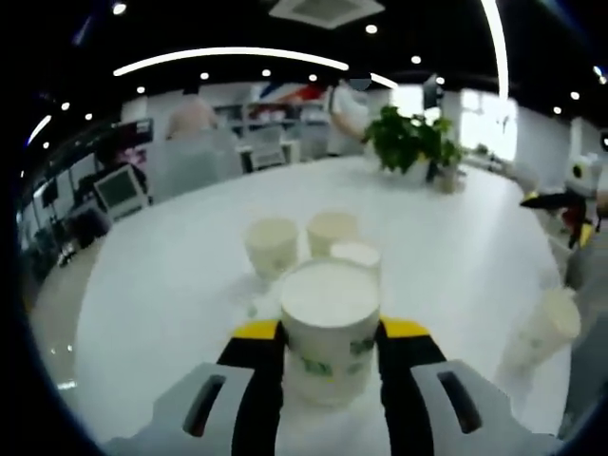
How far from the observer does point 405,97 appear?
444.6 centimetres

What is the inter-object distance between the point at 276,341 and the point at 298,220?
366 mm

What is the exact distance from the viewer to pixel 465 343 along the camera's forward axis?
0.167m

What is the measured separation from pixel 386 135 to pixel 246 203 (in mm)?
514

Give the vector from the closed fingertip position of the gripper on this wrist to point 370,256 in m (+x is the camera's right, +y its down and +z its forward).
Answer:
(0.046, -0.029, 0.064)

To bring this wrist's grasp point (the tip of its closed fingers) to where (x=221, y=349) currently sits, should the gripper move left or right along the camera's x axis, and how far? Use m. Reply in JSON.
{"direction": "left", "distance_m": 0.110}

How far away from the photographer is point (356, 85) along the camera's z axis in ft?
4.114

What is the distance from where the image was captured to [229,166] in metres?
0.845

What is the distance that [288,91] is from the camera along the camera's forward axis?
454.8 cm

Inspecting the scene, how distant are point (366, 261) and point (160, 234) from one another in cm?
52.1

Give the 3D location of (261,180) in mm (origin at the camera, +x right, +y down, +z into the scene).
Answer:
(-253, -214, 776)

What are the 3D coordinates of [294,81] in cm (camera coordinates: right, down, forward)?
(-82.4, -429.4, 448.4)

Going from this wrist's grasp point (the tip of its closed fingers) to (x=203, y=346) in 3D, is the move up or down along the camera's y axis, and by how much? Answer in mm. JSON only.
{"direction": "down", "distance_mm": 77}

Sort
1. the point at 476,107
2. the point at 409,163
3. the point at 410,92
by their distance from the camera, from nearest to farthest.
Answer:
1. the point at 409,163
2. the point at 476,107
3. the point at 410,92

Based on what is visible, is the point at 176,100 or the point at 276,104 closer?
the point at 176,100

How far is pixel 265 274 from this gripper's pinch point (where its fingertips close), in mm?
124

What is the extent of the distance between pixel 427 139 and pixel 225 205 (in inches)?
26.89

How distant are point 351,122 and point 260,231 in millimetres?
1355

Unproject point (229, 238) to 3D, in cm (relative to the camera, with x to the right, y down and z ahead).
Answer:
(-19.2, 1.1, 38.0)

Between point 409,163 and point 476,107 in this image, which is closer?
point 409,163

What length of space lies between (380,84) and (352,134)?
17.856 ft

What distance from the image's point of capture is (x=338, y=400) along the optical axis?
10.5 cm

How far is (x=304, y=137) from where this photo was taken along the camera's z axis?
496.8 cm

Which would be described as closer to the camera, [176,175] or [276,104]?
[176,175]

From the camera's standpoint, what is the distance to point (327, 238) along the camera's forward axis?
21.7 centimetres

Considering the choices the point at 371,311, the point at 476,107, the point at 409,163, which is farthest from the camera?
the point at 476,107

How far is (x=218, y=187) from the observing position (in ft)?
2.445
